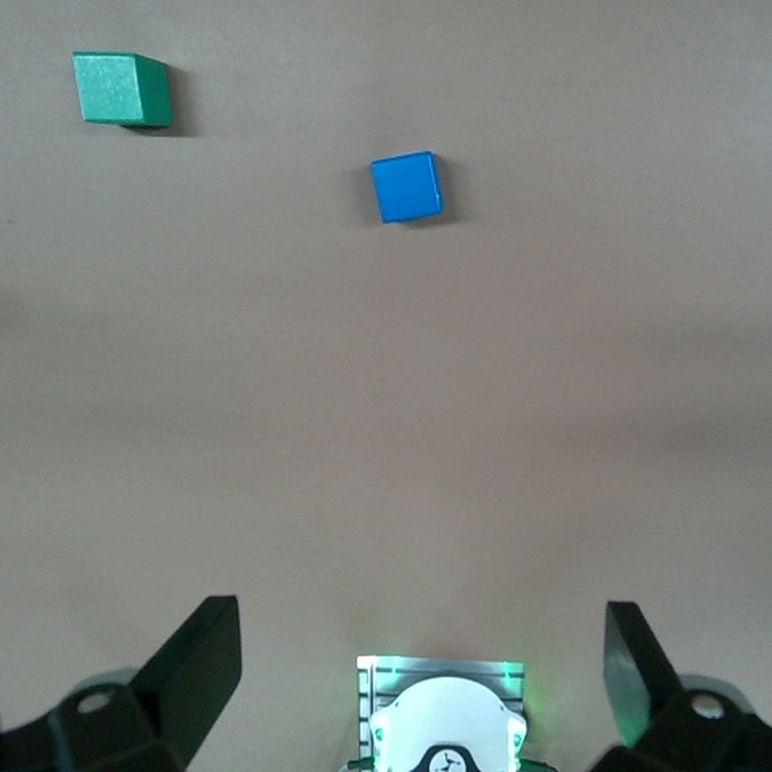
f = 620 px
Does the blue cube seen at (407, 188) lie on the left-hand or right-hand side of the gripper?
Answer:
The blue cube seen at (407, 188) is positioned to the gripper's left.
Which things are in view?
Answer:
A green block, a blue block, two black gripper fingers and a white device with a metallic-looking part at the bottom.
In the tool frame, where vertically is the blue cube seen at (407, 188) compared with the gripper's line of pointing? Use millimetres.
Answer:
Seen from the wrist camera, the blue cube seen at (407, 188) sits off the gripper axis vertically, at 182 mm up.
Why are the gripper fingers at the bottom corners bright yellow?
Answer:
They aren't yellow; the gripper fingers are black.
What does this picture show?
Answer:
A robot gripper's view looks down on a plain greyish-beige surface with a couple of coloured blocks on it and the black gripper fingers at the lower edge.
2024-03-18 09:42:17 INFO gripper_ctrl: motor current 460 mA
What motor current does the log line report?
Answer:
460 mA
